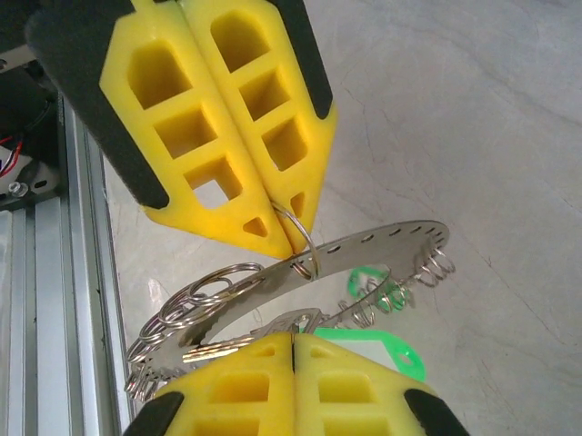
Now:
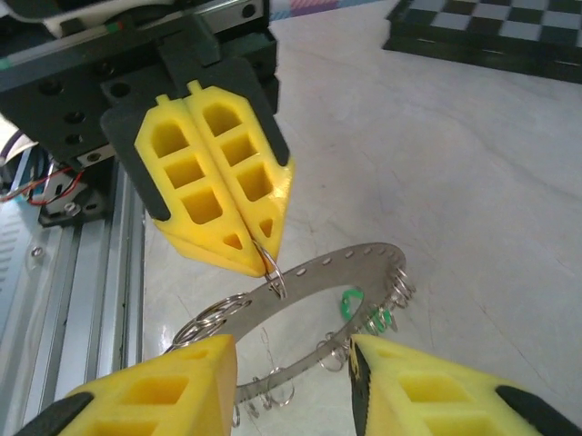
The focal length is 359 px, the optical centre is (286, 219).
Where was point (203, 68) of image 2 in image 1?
moved
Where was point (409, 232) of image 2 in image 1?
[405, 182]
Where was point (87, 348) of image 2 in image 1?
[65, 346]
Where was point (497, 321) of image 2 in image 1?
[503, 273]
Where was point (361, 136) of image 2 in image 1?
[343, 70]
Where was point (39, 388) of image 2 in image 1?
[18, 395]
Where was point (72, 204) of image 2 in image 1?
[17, 184]
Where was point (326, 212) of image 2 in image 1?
hidden
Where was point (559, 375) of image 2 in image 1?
[567, 325]
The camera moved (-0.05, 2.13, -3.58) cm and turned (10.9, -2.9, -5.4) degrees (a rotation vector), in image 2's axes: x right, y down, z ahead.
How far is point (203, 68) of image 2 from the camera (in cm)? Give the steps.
Same point in image 1: it moved, so can't triangulate
Depth by eye ~ 11.9 cm
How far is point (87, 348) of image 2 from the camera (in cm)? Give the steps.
Same point in image 1: (65, 346)
Lens distortion: small
With the camera's turn undone = (65, 346) rotated by (-10.9, 2.9, 5.4) degrees = (57, 401)
Parallax in y = 401 - 348 = 53 px
Pixels from centre = 401 - 219 = 182 px
Depth = (focal length * move down - pixels from centre * move ahead) / parallax = (359 * 2.13 - 182 * (-3.58)) / 53 = (764.67 - (-651.56)) / 53 = 1416.23 / 53 = 26.7 cm
